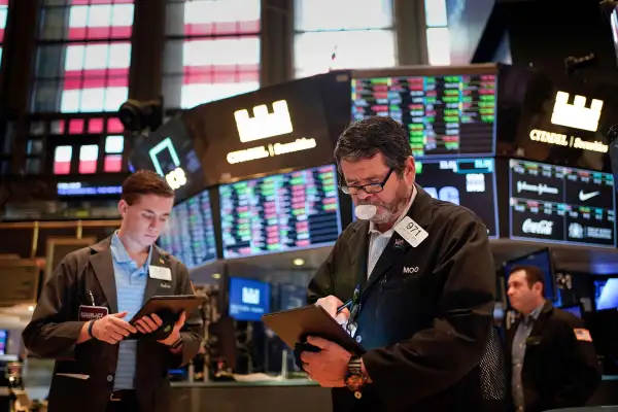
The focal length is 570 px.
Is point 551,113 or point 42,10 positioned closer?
point 551,113

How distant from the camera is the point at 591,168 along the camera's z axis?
5.00 metres

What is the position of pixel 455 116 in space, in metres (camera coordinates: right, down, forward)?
(1.25, -0.76, 4.89)

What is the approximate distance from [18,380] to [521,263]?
429 cm

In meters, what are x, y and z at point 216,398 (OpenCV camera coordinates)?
(-0.57, 1.19, 3.57)

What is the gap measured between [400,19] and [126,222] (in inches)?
359

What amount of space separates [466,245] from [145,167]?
5.29 meters

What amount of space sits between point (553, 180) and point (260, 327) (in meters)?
3.16

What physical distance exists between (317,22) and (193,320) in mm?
9113

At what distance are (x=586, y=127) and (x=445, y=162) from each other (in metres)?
1.29

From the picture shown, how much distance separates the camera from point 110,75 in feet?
35.1

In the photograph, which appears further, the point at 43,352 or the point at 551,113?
the point at 551,113

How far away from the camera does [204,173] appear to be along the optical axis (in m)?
5.38

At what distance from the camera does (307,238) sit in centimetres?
509

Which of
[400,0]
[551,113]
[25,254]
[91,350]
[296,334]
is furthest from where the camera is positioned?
[400,0]

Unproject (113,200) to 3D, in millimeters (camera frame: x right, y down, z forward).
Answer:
(-3309, -96, 9727)

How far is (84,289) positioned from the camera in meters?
2.26

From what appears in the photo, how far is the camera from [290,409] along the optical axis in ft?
11.6

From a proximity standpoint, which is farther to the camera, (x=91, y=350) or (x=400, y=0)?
(x=400, y=0)

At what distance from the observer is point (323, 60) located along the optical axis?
10492 mm

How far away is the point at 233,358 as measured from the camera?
16.9ft

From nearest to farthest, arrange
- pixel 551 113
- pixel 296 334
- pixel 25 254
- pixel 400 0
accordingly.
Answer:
pixel 296 334
pixel 551 113
pixel 25 254
pixel 400 0

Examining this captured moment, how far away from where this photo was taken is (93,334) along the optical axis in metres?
2.08
